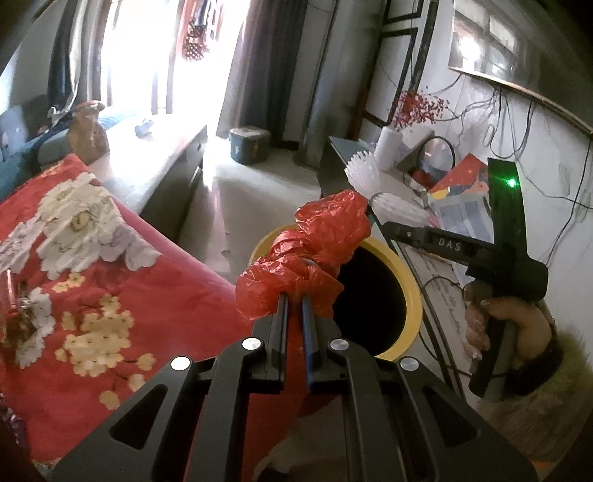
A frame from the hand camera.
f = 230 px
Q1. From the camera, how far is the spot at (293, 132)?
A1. 1889 millimeters

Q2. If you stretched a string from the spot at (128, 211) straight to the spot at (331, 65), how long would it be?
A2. 1660 millimeters

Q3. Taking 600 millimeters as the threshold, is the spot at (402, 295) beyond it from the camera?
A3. No

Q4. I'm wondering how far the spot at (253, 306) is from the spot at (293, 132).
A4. 2049 millimeters

